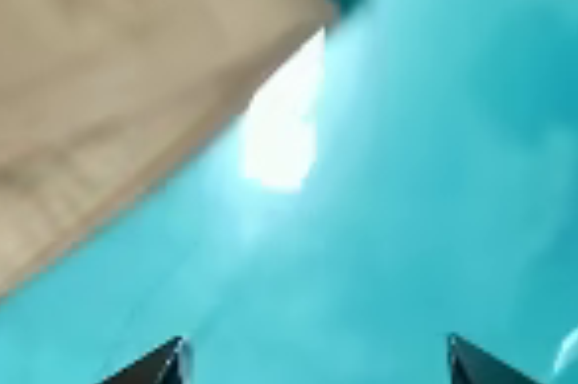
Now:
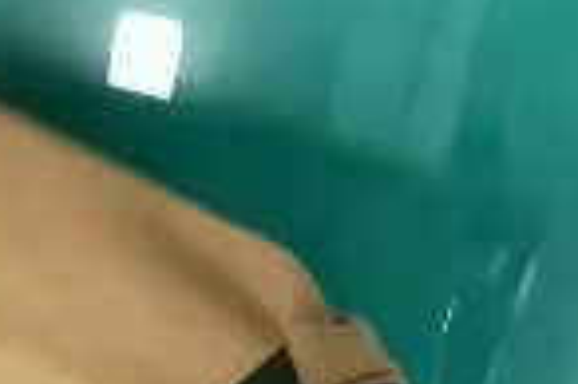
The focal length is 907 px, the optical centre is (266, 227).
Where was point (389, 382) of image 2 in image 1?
on the gripper
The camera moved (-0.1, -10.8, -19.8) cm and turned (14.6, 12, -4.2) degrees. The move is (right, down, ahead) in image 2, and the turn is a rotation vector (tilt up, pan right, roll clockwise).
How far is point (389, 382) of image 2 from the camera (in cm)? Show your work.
Match in image 1: it moves with the camera, so can't triangulate
Estimated depth ≈ 14.6 cm
